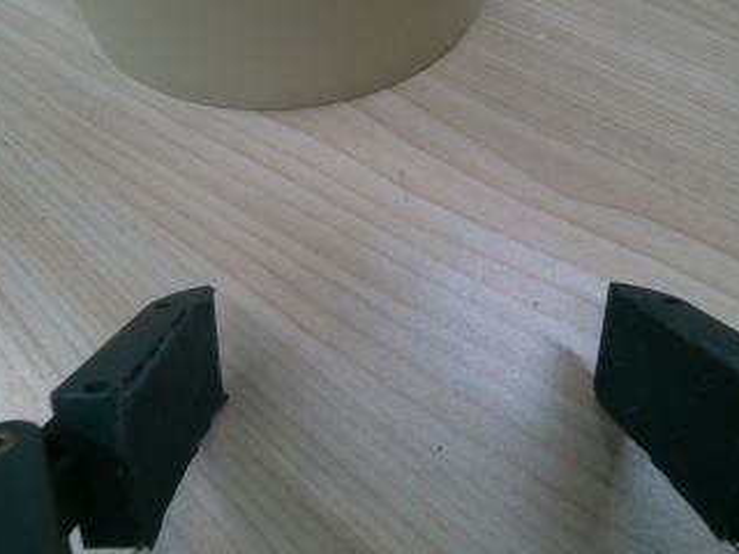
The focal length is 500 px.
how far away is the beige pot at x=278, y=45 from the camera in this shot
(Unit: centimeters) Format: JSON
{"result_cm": 12.4}
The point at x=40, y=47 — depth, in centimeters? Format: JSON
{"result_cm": 15.5}
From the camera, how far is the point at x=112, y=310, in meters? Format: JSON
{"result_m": 0.111}
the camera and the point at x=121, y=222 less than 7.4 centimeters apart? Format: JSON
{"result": false}
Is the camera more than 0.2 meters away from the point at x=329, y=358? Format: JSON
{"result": false}
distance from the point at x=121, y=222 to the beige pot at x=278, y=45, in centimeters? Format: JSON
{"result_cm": 5.9}
